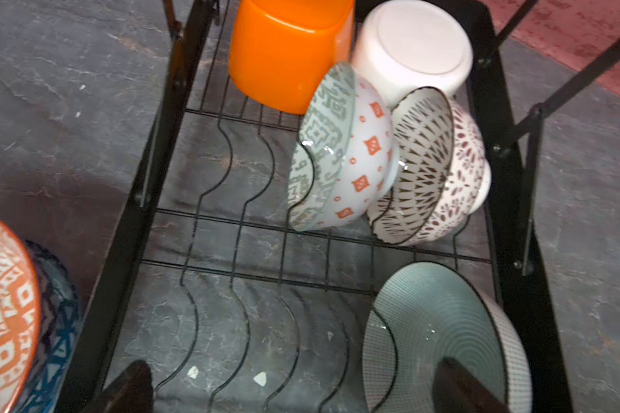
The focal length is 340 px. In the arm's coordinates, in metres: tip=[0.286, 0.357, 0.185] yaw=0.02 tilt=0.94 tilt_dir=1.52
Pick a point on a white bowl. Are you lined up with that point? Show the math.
White bowl: pixel (413, 44)
Going straight down, the gripper lands at: (263, 375)
Gap right in the picture ≈ 0.121 m
Gap up in the picture ≈ 0.238 m
Picture right, in the arm's axes = (cos(yaw), sin(yaw)) = (cos(0.02), sin(0.02)) = (1.000, 0.020)
Picture up, in the arm's axes = (-sin(yaw), cos(yaw)) = (-0.020, 1.000)
Move = gap right × picture right + gap up × picture up = 0.121 × (1.000, 0.020) + 0.238 × (-0.020, 1.000) = (0.116, 0.240) m
Goal = tip + move = (0.286, 0.357) + (0.116, 0.240) = (0.402, 0.597) m
Distance to move = √(0.116² + 0.240²) = 0.267 m
Lined up (within 0.02 m)? 0.267 ≥ 0.02, so no
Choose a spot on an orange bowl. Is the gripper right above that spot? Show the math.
Orange bowl: pixel (287, 29)
Going straight down, the gripper lands at: (263, 375)
Gap right in the picture ≈ 0.008 m
Gap up in the picture ≈ 0.214 m
Picture right, in the arm's axes = (cos(yaw), sin(yaw)) = (cos(0.02), sin(0.02)) = (1.000, 0.020)
Picture up, in the arm's axes = (-sin(yaw), cos(yaw)) = (-0.020, 1.000)
Move = gap right × picture right + gap up × picture up = 0.008 × (1.000, 0.020) + 0.214 × (-0.020, 1.000) = (0.004, 0.214) m
Goal = tip + move = (0.286, 0.357) + (0.004, 0.214) = (0.290, 0.571) m
Distance to move = √(0.004² + 0.214²) = 0.214 m
Lined up (within 0.02 m)? 0.214 ≥ 0.02, so no
